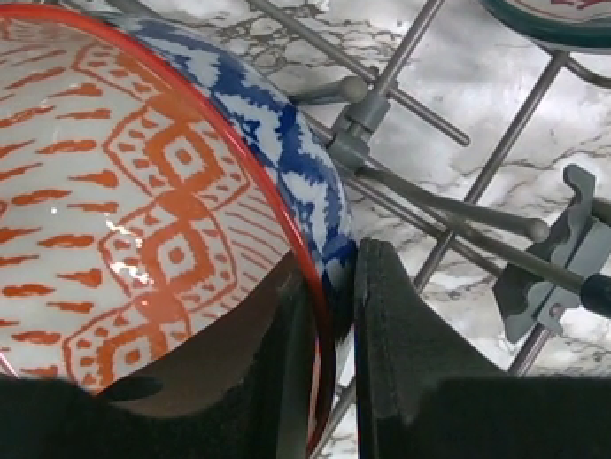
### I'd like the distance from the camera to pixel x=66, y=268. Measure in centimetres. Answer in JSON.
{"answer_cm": 18.9}

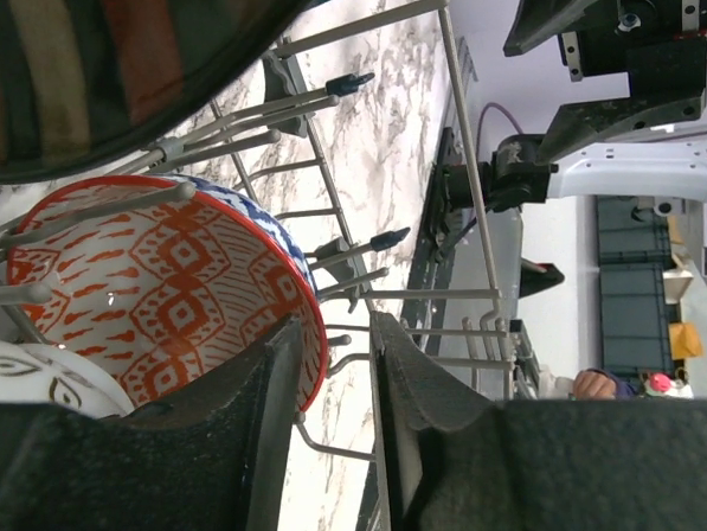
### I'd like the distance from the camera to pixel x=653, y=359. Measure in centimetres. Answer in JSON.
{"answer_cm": 221.0}

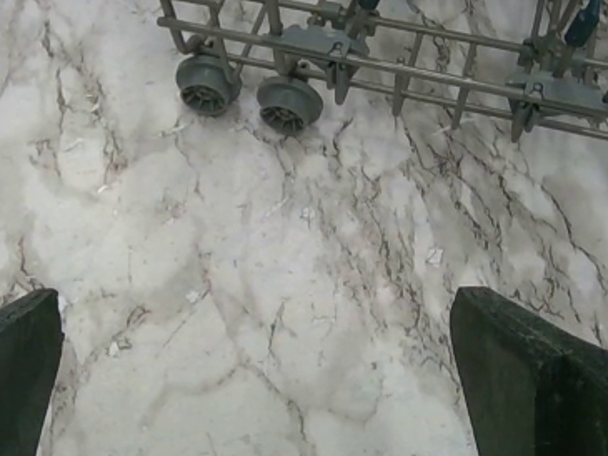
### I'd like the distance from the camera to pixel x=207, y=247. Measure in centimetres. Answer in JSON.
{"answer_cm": 34.0}

